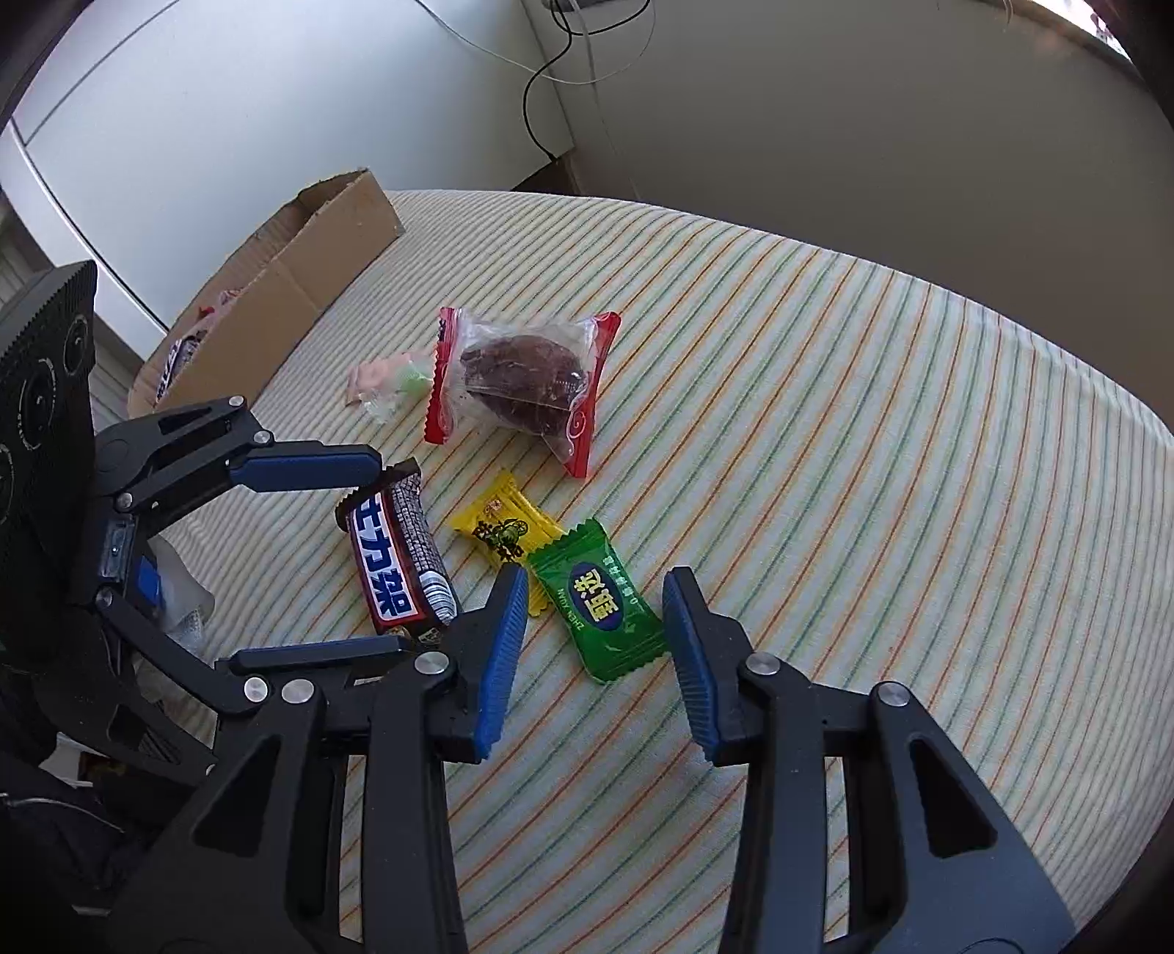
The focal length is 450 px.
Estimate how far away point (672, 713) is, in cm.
11.0
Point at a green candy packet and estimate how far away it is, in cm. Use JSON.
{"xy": [617, 634], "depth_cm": 12.2}
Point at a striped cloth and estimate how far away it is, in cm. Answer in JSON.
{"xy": [882, 475], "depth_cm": 12.4}
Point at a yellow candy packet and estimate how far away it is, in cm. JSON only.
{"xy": [507, 528], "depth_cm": 14.4}
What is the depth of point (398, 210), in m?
0.339
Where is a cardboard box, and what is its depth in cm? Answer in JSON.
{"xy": [323, 236], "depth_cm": 24.6}
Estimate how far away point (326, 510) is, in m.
0.182
